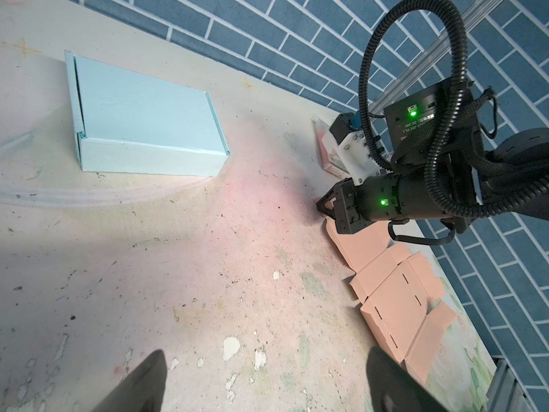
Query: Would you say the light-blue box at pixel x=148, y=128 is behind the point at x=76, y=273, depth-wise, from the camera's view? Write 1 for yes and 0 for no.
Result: 1
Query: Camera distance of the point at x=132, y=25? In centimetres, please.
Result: Looking through the camera, the point at x=132, y=25 is about 40.4 cm away.
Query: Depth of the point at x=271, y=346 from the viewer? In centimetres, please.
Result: Looking through the camera, the point at x=271, y=346 is about 24.8 cm away.
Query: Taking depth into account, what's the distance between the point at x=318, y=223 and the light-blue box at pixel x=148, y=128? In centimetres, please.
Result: The estimated distance from the light-blue box at pixel x=148, y=128 to the point at x=318, y=223 is 28.7 cm.
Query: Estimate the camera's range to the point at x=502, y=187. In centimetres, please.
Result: The point at x=502, y=187 has a depth from the camera of 20.5 cm.
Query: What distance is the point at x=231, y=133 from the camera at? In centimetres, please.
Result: The depth at the point at x=231, y=133 is 39.0 cm.
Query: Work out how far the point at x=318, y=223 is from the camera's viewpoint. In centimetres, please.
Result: In this image, the depth of the point at x=318, y=223 is roughly 40.7 cm.
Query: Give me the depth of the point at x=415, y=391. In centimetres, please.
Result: The distance between the camera and the point at x=415, y=391 comes out to 6.6 cm.
